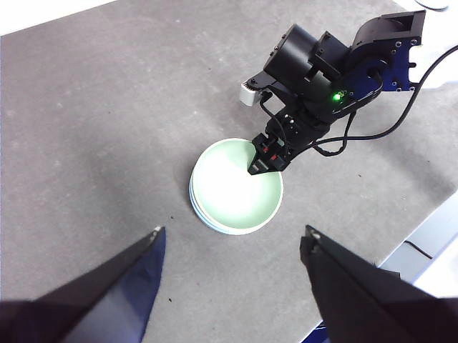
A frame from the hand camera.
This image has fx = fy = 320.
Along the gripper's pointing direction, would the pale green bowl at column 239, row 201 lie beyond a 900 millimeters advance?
no
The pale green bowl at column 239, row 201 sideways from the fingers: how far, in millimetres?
8 millimeters to the right
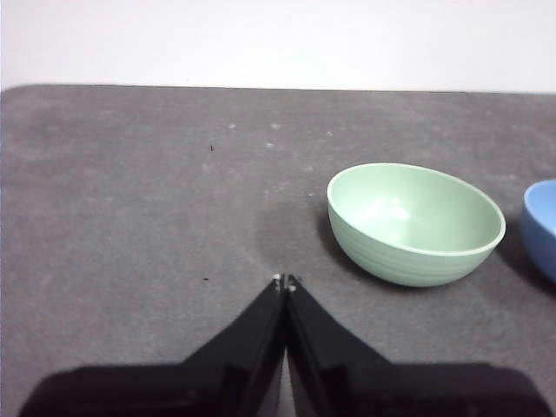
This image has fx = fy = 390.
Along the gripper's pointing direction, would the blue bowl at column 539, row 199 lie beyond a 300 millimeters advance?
no
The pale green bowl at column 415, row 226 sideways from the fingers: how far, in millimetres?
121 millimeters to the right
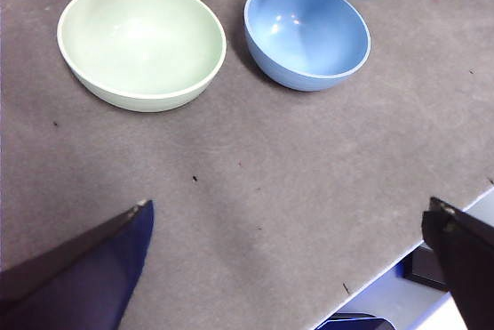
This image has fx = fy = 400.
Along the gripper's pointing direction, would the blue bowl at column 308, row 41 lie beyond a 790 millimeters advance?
no
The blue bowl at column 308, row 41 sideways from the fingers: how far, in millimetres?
21 millimeters to the right
